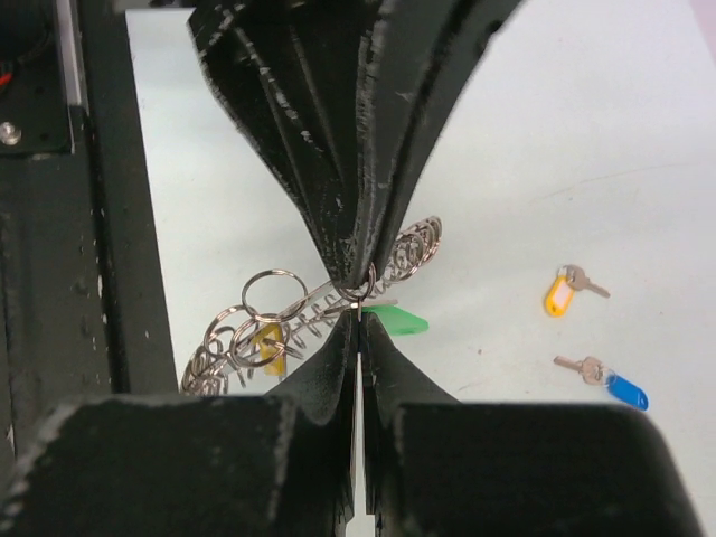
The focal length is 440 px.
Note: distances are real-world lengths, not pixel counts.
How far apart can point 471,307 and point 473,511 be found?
0.378 metres

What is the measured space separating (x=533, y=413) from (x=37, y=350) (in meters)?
0.362

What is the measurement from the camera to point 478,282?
1.325 feet

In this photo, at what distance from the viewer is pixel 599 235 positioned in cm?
45.3

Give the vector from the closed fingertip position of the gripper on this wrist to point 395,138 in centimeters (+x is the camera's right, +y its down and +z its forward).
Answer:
(0.9, -4.9, -4.3)

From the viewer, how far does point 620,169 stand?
19.01 inches

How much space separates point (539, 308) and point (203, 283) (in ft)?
0.994

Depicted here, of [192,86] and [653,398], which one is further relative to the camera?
[653,398]

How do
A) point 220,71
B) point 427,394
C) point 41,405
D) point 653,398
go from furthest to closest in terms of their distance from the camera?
point 653,398
point 41,405
point 220,71
point 427,394

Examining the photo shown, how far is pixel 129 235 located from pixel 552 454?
37.0 cm

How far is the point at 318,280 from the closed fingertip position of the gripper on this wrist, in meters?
0.219

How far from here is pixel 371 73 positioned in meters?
0.088

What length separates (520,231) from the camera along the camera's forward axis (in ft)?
1.407

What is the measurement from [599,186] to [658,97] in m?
0.168

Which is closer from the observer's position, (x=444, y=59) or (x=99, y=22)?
(x=444, y=59)

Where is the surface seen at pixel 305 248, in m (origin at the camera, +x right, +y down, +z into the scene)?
(-0.048, -0.019, 0.370)

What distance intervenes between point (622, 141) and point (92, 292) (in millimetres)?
550

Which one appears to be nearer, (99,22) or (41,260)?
(41,260)

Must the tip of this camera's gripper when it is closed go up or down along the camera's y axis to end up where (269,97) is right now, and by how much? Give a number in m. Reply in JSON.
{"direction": "up", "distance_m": 0.066}

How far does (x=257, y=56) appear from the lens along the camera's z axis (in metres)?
0.109

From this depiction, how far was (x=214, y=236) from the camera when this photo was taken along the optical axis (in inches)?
13.91

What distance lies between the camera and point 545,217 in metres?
0.441

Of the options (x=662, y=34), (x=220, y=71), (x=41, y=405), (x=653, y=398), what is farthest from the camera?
(x=662, y=34)

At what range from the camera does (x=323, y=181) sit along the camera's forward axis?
125 mm

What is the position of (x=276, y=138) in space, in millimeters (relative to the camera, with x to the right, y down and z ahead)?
(-26, -40, 132)

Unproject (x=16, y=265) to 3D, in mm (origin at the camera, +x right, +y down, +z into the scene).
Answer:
(-248, -4, 310)

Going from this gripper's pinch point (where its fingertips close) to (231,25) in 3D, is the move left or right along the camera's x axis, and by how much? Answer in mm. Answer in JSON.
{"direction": "left", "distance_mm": 31}
